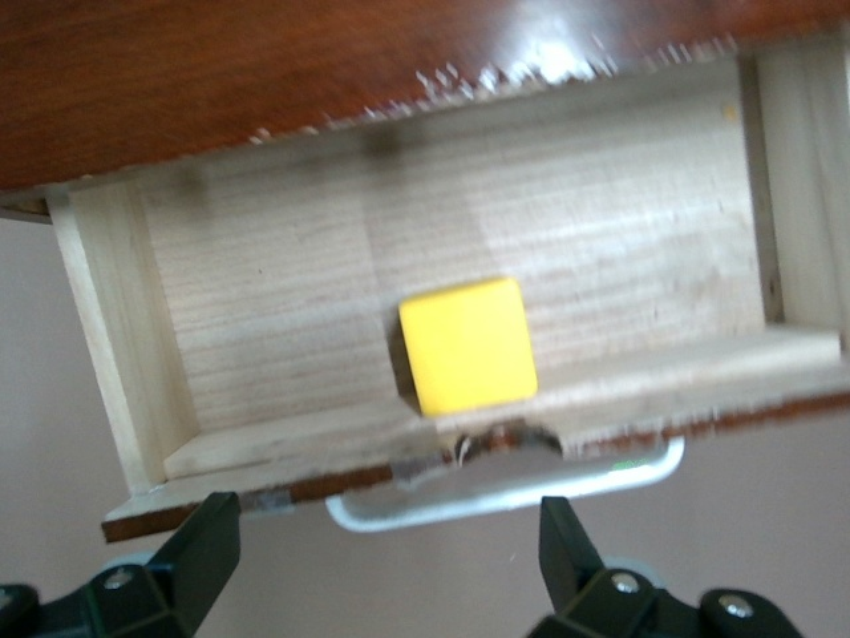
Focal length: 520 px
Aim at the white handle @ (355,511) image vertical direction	down
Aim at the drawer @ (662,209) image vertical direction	up
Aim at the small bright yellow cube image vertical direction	up
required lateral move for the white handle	left
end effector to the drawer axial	9.6 cm
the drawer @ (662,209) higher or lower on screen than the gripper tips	higher
